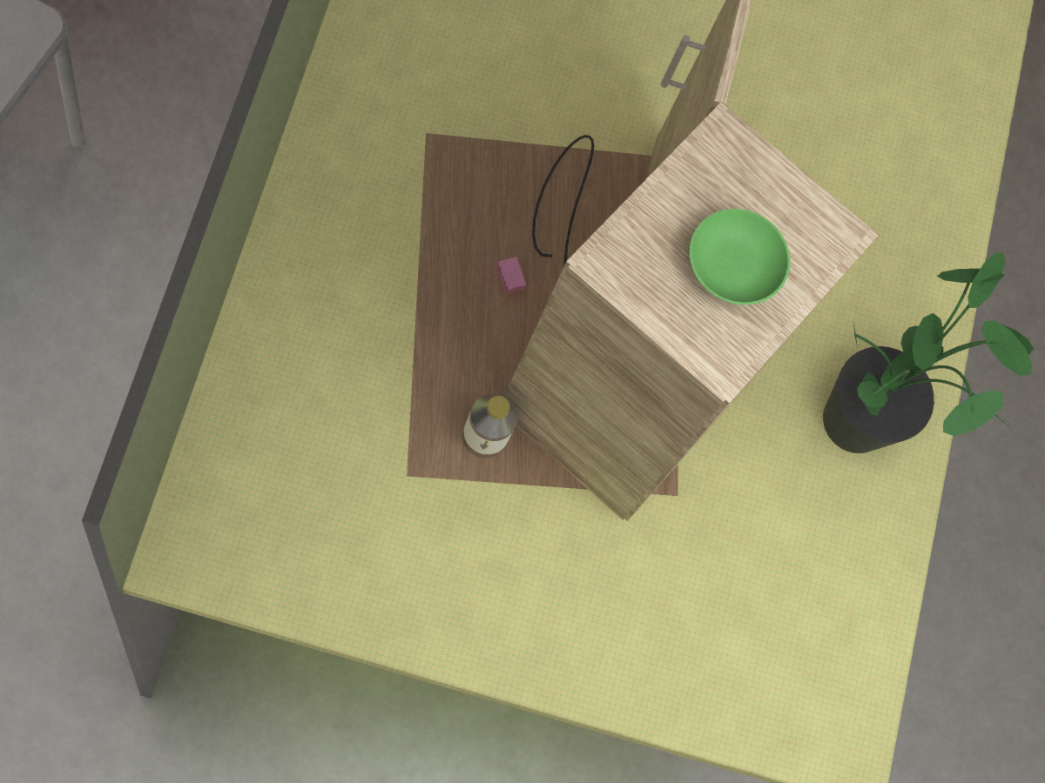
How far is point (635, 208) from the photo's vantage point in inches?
79.90

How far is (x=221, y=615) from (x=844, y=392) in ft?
2.99

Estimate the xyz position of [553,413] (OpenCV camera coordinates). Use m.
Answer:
(0.042, 0.030, 2.365)

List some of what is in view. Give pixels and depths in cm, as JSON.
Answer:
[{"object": "block", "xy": [511, 275], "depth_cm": 255.1}, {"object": "bottle", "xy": [489, 425], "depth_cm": 237.6}]

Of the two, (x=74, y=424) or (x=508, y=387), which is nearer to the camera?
(x=508, y=387)

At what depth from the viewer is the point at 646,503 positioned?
249.5cm

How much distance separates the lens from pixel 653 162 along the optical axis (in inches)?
102.64

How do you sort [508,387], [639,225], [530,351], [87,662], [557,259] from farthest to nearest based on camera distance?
[87,662] > [557,259] > [508,387] > [530,351] > [639,225]

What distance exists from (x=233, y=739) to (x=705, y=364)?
1.57m

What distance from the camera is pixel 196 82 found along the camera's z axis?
360.5 cm

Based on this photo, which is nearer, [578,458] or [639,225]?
[639,225]

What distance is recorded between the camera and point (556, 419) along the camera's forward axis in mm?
2372

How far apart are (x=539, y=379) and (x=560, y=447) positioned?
0.17 m

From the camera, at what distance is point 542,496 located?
8.119 feet

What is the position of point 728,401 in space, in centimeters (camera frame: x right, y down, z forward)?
(23.1, 1.1, 197.1)

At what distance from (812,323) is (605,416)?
1.709ft

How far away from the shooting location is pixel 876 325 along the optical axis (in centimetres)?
264.0

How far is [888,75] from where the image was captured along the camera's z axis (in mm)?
2782
